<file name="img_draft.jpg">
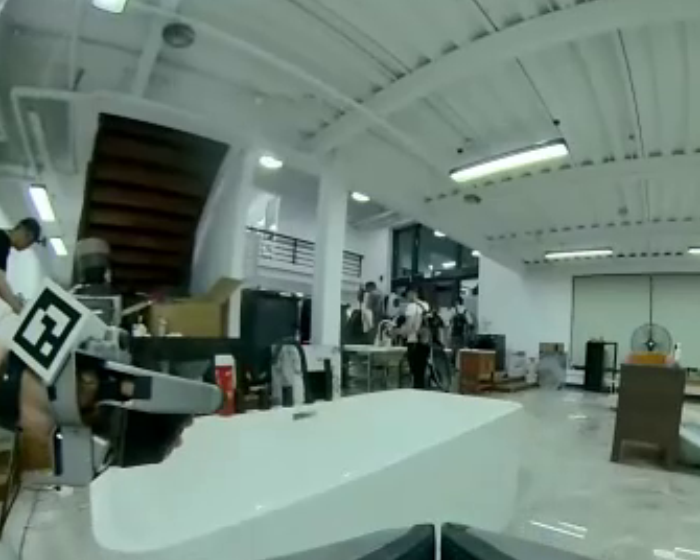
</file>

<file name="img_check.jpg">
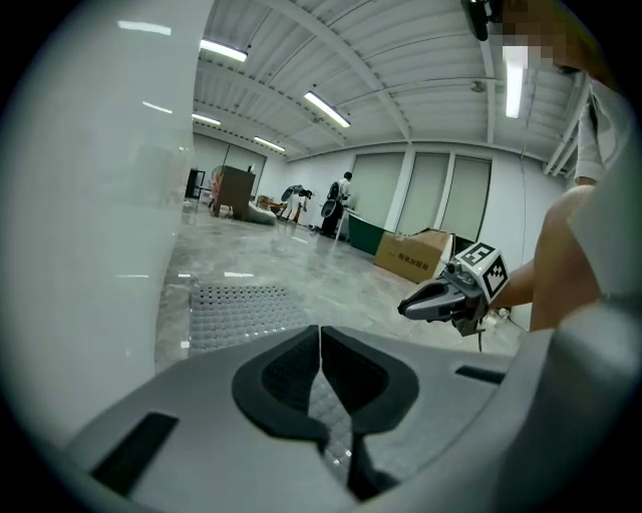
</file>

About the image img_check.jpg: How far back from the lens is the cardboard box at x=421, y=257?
1.50 meters
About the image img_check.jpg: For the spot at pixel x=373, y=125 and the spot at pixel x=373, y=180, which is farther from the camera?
the spot at pixel x=373, y=180
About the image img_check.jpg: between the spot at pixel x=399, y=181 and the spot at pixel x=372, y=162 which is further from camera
the spot at pixel x=372, y=162
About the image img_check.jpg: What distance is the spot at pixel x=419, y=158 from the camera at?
2.84 meters
